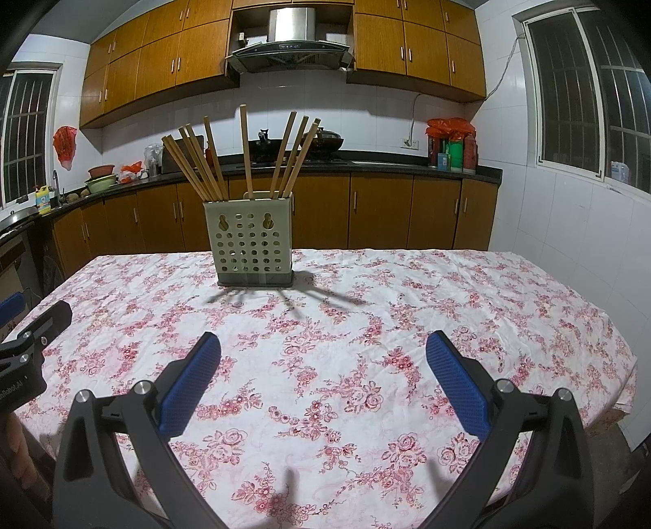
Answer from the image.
Estimate how far from the lens the pale green perforated utensil holder @ (x=251, y=243) is. Use feet. Answer in JSON.
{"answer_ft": 1.2}
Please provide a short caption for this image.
A perforated holder of wooden chopsticks stands on a floral tablecloth in a tiled kitchen.
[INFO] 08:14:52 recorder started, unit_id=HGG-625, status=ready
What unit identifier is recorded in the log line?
The recorded unit identifier is HGG-625.
i need the depth for the spot at pixel (x=360, y=238)
Use feet. Answer in JSON.
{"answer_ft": 5.4}
What's the depth of the spot at pixel (x=365, y=58) in this frame in feet? Answer in JSON.
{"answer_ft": 4.2}
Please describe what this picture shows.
The picture shows a kitchen with wooden cabinets and a range hood, viewed across a table with a floral cloth on which a perforated holder of chopsticks stands, with black and blue grippers in the foreground.
Between the spot at pixel (x=236, y=75) and the spot at pixel (x=392, y=403), what's closest to the camera? Answer in JSON.
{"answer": "spot at pixel (x=392, y=403)"}
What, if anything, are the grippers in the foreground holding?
Nothing; they are empty.
